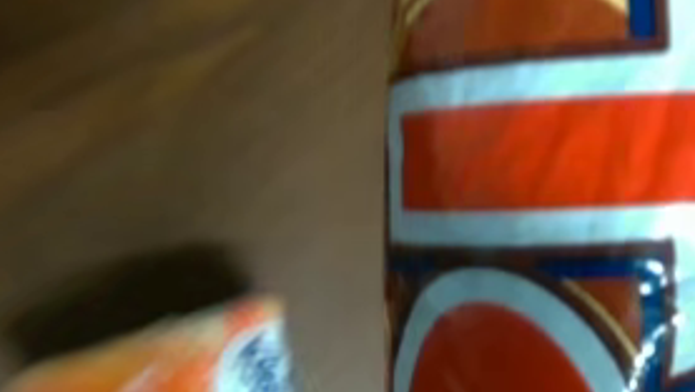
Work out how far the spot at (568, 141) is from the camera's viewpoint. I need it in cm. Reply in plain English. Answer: In camera coordinates, the spot at (568, 141) has a depth of 6.0 cm.
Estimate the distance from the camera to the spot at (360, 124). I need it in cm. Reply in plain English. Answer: By my estimate, the spot at (360, 124) is 26.2 cm from the camera.
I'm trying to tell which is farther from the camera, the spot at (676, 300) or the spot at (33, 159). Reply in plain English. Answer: In terms of distance to the camera, between the spot at (676, 300) and the spot at (33, 159) the larger belongs to the spot at (33, 159).
